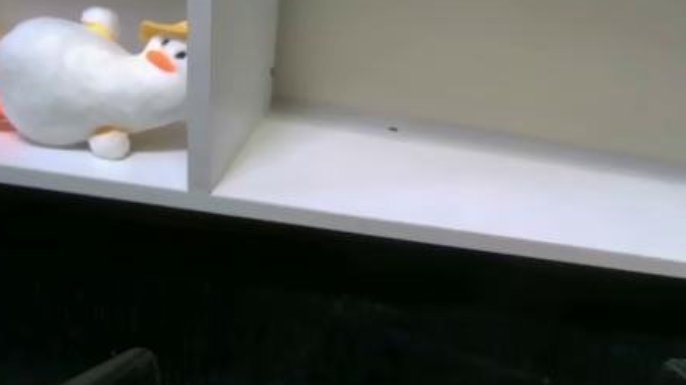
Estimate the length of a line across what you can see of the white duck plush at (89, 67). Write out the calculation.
True size ≈ 8.8 cm
Edge pixels: (85, 140), (93, 8)
Size in the image = √((93 - 85)² + (140 - 8)²) = 132 px
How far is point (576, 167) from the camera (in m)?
0.46
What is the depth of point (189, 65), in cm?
27.5
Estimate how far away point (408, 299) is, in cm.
39.0
